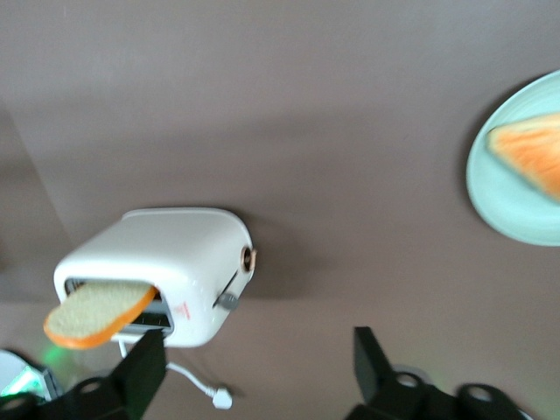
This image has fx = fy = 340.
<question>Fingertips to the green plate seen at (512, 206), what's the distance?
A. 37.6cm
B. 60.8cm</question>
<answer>A</answer>
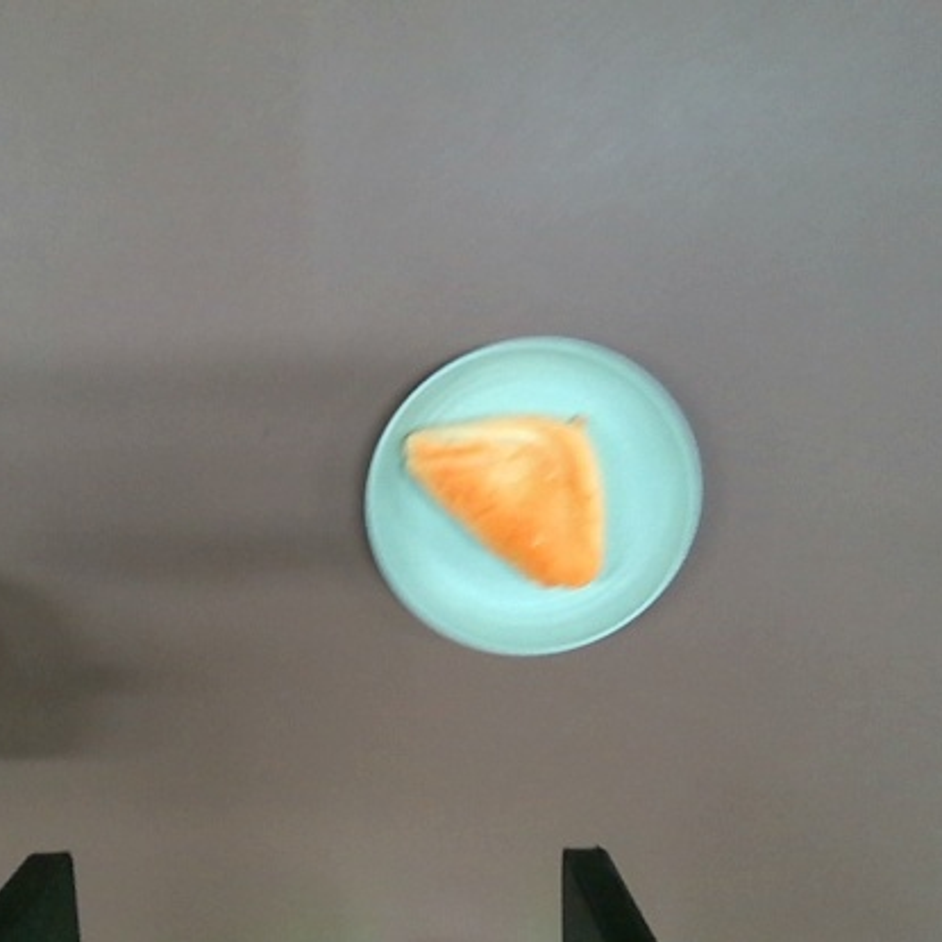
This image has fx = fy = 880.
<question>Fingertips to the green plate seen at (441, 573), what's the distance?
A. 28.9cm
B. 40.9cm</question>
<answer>B</answer>
